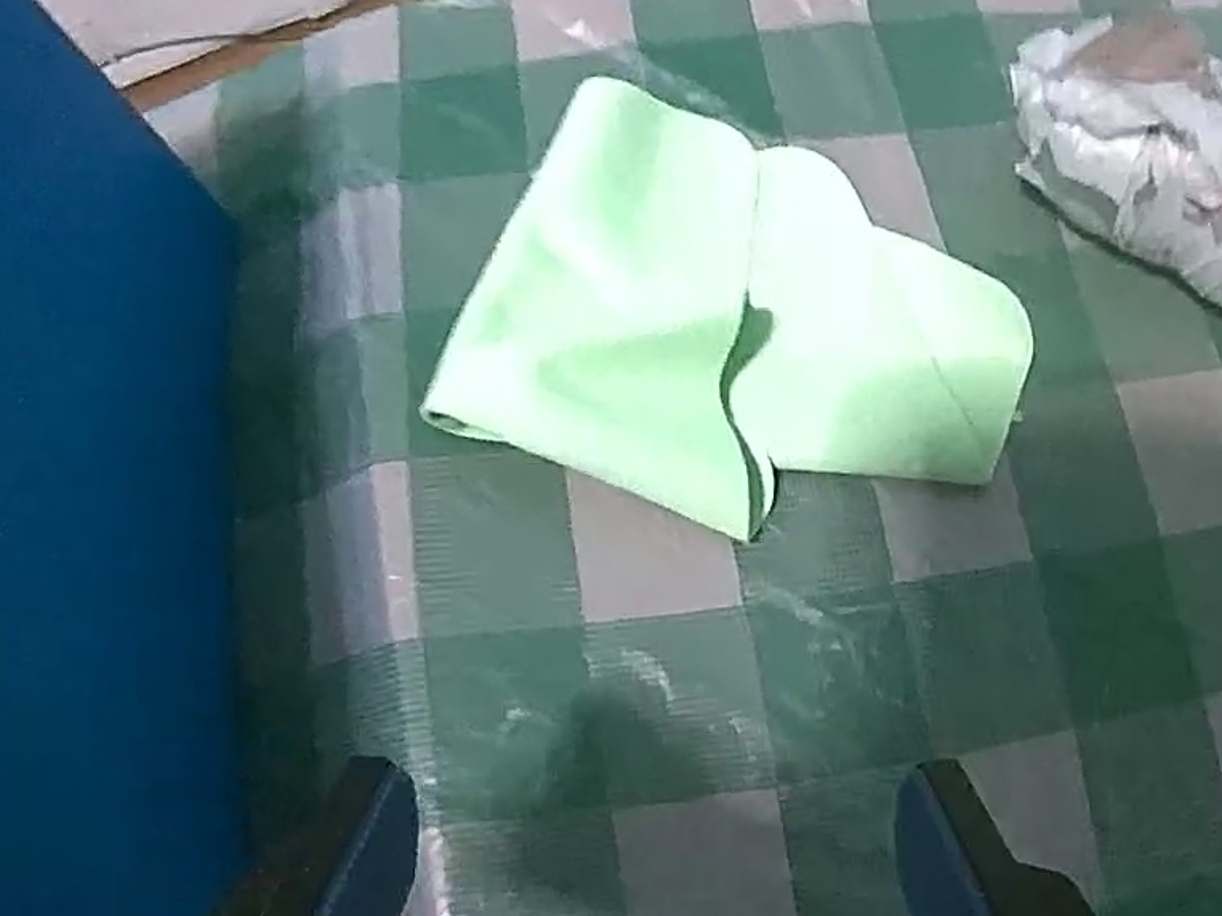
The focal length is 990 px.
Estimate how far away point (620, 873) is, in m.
0.164
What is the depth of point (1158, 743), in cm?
17.2
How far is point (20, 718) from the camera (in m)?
0.120
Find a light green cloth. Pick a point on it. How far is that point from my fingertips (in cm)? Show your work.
Where the fingertips would meet: at (647, 773), depth ≈ 13.1 cm
Light green cloth: at (686, 317), depth ≈ 18.7 cm
Ahead = object depth − fingertip depth = 18.7 − 13.1 = 5.6 cm
Right of the fingertips ≈ 0.7 cm
Down from the fingertips ≈ -7.3 cm
Total distance = √(ahead² + right² + down²) = √(5.6² + 0.7² + (-7.3)²) = 9.2 cm
